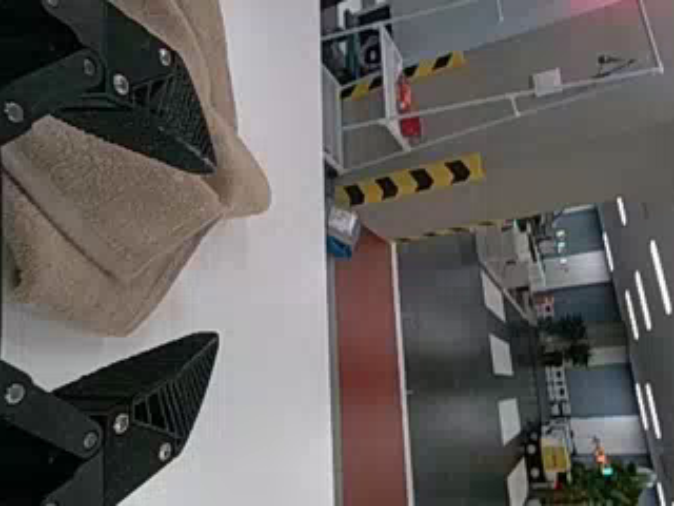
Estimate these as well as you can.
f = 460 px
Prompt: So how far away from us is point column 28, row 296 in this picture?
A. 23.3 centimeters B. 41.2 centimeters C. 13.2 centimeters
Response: A

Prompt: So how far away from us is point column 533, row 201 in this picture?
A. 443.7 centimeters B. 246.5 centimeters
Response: B

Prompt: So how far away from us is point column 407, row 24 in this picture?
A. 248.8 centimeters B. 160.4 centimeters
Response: A

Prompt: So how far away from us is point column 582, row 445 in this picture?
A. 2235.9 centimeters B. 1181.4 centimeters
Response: B

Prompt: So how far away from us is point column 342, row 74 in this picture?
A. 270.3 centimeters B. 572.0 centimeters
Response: A

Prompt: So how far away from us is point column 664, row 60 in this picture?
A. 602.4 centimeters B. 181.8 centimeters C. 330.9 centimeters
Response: B

